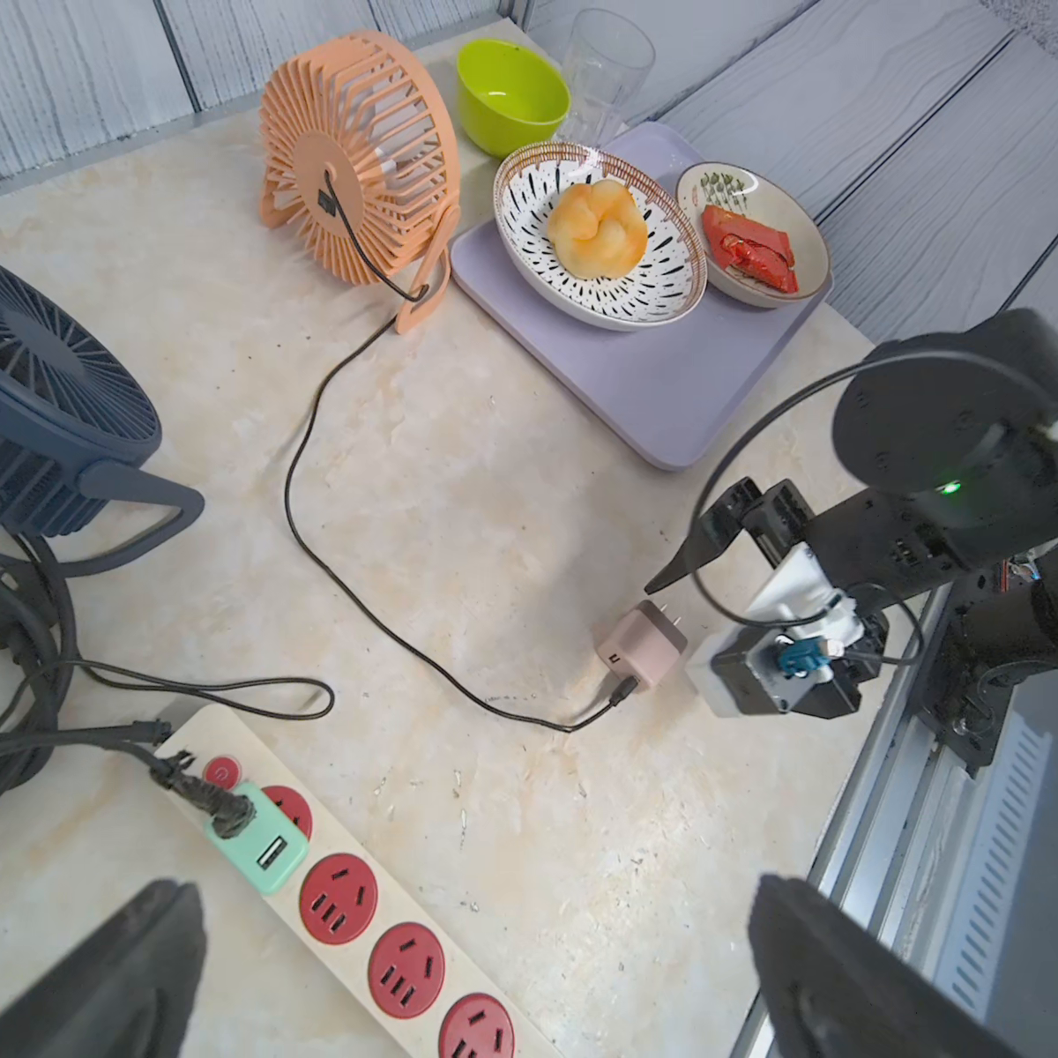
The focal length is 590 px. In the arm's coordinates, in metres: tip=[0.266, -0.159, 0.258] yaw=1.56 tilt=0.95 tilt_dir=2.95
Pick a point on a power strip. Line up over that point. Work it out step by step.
Power strip: pixel (373, 934)
Spot straight below the gripper: (345, 878)
Gap right in the image ≈ 0.015 m
Gap up in the image ≈ -0.022 m
Image right, in the arm's axes = (cos(yaw), sin(yaw)) = (cos(1.56), sin(1.56)) = (0.011, 1.000)
Image up, in the arm's axes = (-sin(yaw), cos(yaw)) = (-1.000, 0.011)
Move = gap right · image right + gap up · image up = 0.015 · (0.011, 1.000) + (-0.022) · (-1.000, 0.011) = (0.022, 0.015) m
Goal = tip + move = (0.266, -0.159) + (0.022, 0.015) = (0.288, -0.144) m
Distance to move = √(0.022² + 0.015²) = 0.027 m
Lined up before moving (within 0.02 m)? 0.027 ≥ 0.02, so no
